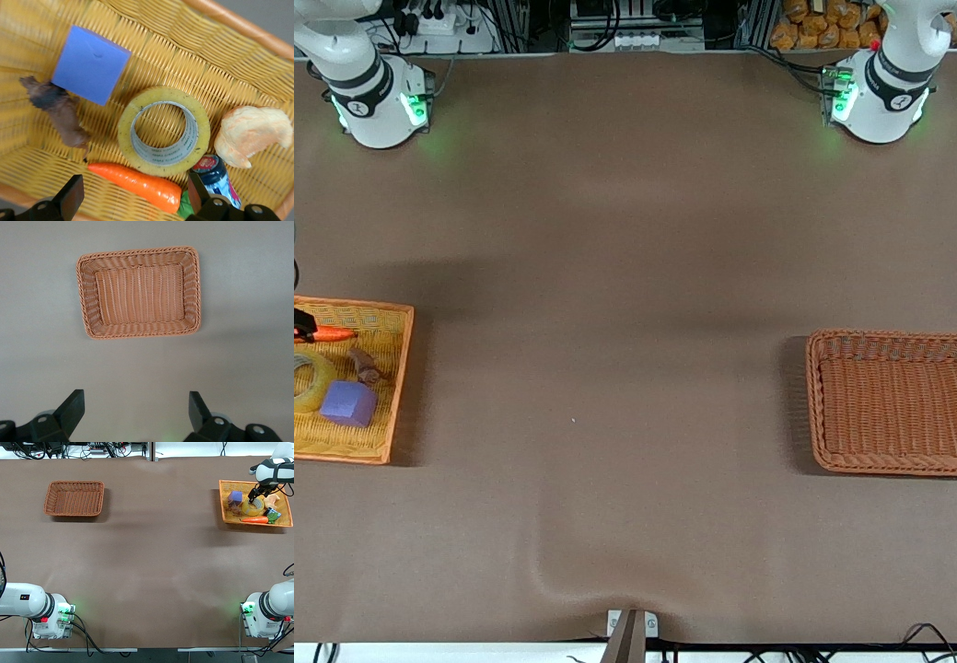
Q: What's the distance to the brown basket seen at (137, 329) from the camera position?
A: Roughly 22 inches.
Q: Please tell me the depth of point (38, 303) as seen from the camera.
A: 23 inches from the camera.
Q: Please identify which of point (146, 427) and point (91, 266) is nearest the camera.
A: That's point (91, 266).
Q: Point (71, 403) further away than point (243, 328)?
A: No.
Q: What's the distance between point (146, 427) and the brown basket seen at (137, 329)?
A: Straight line: 15 inches.
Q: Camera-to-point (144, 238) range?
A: I'd say 21 inches.
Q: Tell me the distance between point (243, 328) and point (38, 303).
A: Approximately 27 inches.
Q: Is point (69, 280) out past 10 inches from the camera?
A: Yes.
